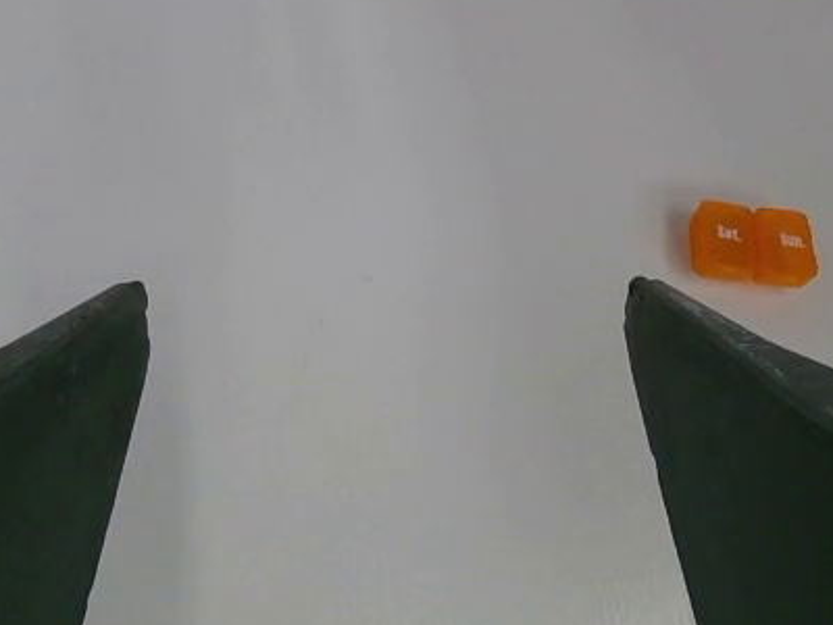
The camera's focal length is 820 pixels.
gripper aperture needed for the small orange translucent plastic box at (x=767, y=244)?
37 millimeters
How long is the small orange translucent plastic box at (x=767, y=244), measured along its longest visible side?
61 millimeters
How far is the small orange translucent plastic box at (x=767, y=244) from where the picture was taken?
411 millimeters
